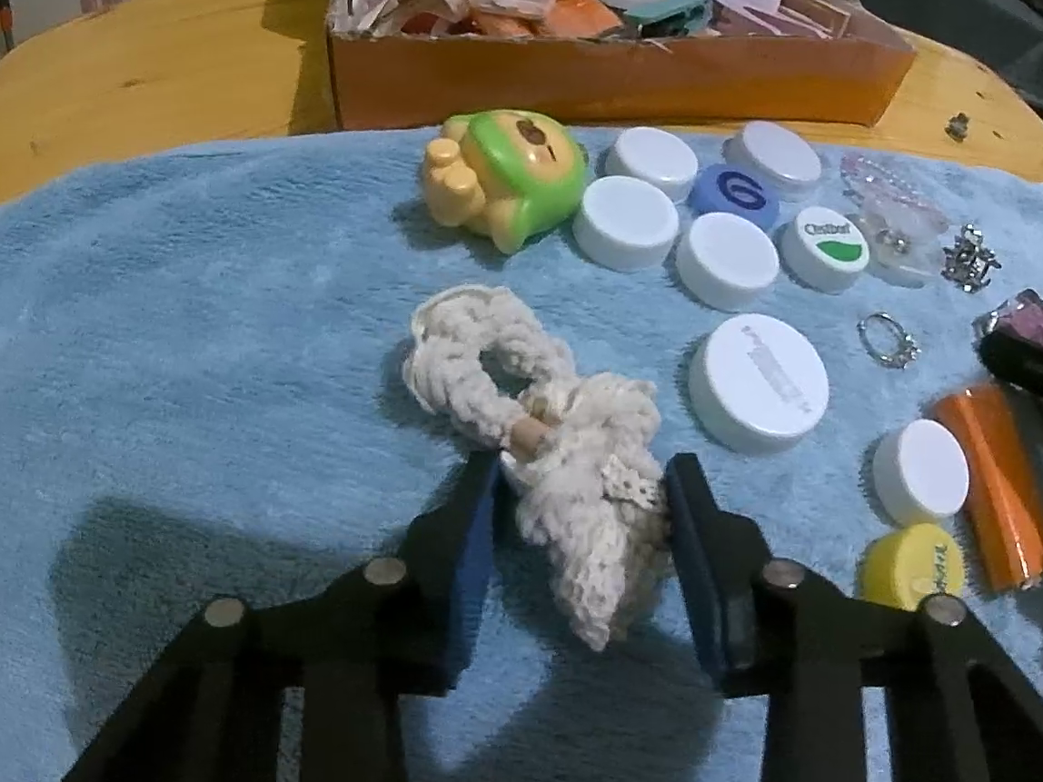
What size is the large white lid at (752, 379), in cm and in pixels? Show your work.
Real span ≈ 3.7 cm
Opposite edges: (712, 330), (801, 439)
Span in pixels = √((801 − 712)² + (439 − 330)²) = 141 px
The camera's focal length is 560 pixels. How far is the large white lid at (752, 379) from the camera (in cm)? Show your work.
Depth = focal length × real span / span in pixels = 560 × 3.7 / 141 = 14.7 cm
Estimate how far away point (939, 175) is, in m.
0.248
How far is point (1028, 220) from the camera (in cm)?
25.3
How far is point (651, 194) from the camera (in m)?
0.171
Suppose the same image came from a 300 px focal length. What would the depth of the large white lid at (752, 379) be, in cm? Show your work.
Depth = focal length × real span / span in pixels = 300 × 3.7 / 141 = 7.9 cm
